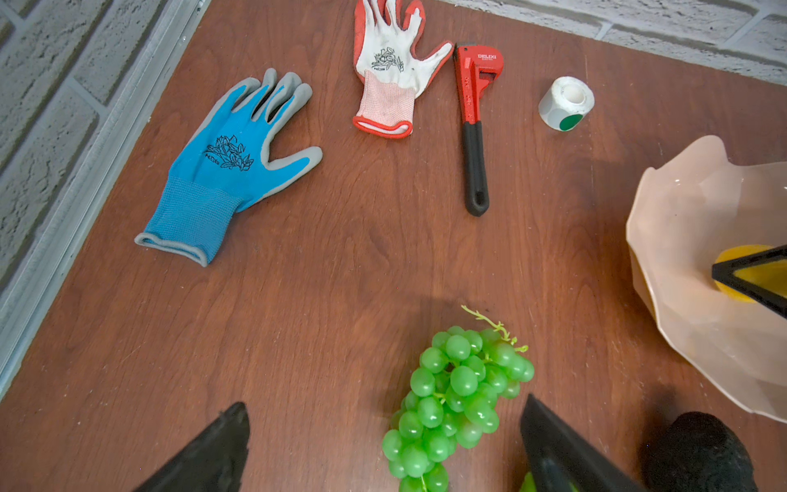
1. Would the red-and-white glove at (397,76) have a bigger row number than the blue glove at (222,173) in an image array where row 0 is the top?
no
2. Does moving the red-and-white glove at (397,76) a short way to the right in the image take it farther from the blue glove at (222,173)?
yes
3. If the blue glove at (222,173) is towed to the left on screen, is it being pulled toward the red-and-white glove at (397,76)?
no
